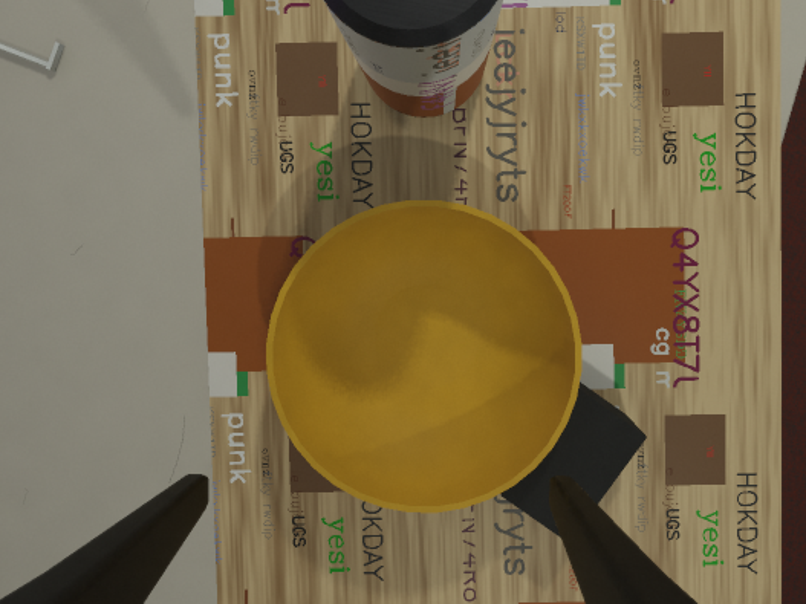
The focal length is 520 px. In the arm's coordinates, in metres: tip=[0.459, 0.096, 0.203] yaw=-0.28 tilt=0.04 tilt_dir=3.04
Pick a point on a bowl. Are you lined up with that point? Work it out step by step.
Bowl: at (424, 357)
Spot straight below the gripper: (415, 342)
Offset right in the image ≈ 0.004 m
Offset up in the image ≈ -0.008 m
Image right, in the arm's axes = (cos(yaw), sin(yaw)) = (cos(-0.28), sin(-0.28)) = (0.961, -0.276)
Image up, in the arm's axes = (-sin(yaw), cos(yaw)) = (0.276, 0.961)
Move = offset right × image right + offset up × image up = 0.004 × (0.961, -0.276) + (-0.008) × (0.276, 0.961) = (0.002, -0.009) m
Target = tip + move = (0.459, 0.096) + (0.002, -0.009) = (0.461, 0.087) m
Distance to move = √(0.002² + (-0.009)²) = 0.009 m
Lined up (within 0.02 m)? 0.009 < 0.02, so yes
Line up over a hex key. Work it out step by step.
Hex key: at (28, 55)
Spot straight below the gripper: (415, 342)
Offset right in the image ≈ -0.211 m
Offset up in the image ≈ 0.152 m
Image right, in the arm's axes = (cos(yaw), sin(yaw)) = (cos(-0.28), sin(-0.28)) = (0.961, -0.276)
Image up, in the arm's axes = (-sin(yaw), cos(yaw)) = (0.276, 0.961)
Move = offset right × image right + offset up × image up = -0.211 × (0.961, -0.276) + 0.152 × (0.276, 0.961) = (-0.161, 0.204) m
Target = tip + move = (0.459, 0.096) + (-0.161, 0.204) = (0.298, 0.300) m
Distance to move = √((-0.161)² + 0.204²) = 0.260 m
Lined up to begin with (within 0.02 m)? 0.260 ≥ 0.02, so no
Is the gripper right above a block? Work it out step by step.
Block: at (580, 456)
Spot straight below the gripper: (415, 342)
Offset right in the image ≈ 0.084 m
Offset up in the image ≈ -0.050 m
Image right, in the arm's axes = (cos(yaw), sin(yaw)) = (cos(-0.28), sin(-0.28)) = (0.961, -0.276)
Image up, in the arm's axes = (-sin(yaw), cos(yaw)) = (0.276, 0.961)
Move = offset right × image right + offset up × image up = 0.084 × (0.961, -0.276) + (-0.050) × (0.276, 0.961) = (0.067, -0.071) m
Target = tip + move = (0.459, 0.096) + (0.067, -0.071) = (0.526, 0.025) m
Distance to move = √(0.067² + (-0.071)²) = 0.098 m
Lined up (within 0.02 m)? 0.098 ≥ 0.02, so no
